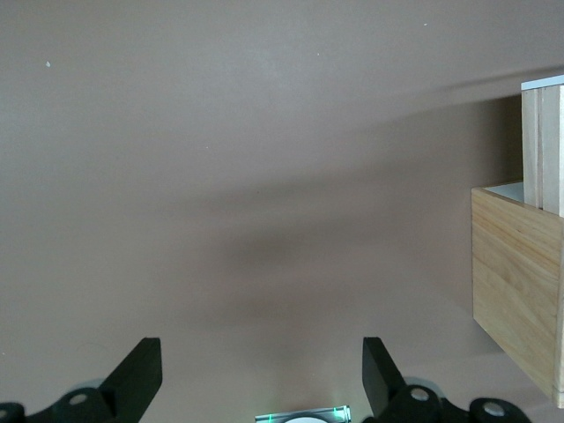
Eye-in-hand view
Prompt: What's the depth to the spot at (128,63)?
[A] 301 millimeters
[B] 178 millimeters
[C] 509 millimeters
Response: C

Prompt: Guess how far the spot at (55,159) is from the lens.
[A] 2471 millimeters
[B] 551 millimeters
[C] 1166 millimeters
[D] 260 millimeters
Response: B

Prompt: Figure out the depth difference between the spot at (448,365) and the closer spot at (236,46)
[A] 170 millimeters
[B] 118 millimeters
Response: A

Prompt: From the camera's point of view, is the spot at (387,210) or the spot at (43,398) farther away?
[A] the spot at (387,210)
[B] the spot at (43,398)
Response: B

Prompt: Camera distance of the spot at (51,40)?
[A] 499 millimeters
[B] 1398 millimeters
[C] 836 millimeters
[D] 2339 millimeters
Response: A

